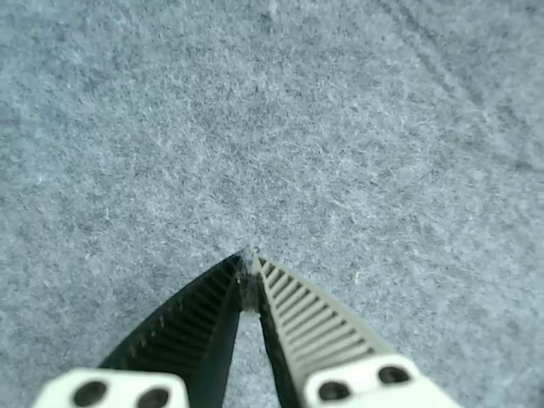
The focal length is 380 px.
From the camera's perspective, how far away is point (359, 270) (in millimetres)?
156

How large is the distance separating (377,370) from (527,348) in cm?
12.7

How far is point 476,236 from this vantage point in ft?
0.505

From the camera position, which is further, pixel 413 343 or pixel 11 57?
pixel 413 343

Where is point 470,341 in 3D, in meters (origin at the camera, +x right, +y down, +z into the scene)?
(0.084, 0.058, 0.162)

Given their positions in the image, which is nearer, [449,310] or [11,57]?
[11,57]

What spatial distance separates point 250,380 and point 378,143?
4.38 inches

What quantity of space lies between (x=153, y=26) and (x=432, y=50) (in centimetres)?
10.1

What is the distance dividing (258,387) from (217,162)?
9.7 cm

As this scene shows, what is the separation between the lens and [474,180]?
150 mm

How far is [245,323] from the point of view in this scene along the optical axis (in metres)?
0.160

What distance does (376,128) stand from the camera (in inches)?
5.75

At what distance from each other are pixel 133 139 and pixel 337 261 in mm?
93

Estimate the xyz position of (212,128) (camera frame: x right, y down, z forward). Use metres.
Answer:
(-0.022, -0.029, 0.146)

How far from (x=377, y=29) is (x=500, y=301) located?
4.68 inches

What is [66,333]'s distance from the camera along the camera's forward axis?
0.528ft

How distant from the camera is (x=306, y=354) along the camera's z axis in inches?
3.37

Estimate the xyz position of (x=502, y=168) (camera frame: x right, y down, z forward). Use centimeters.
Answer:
(8.9, -1.4, 14.9)

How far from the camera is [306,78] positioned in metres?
0.142

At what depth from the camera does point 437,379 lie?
16.6 cm

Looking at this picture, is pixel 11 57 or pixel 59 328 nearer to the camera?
pixel 11 57
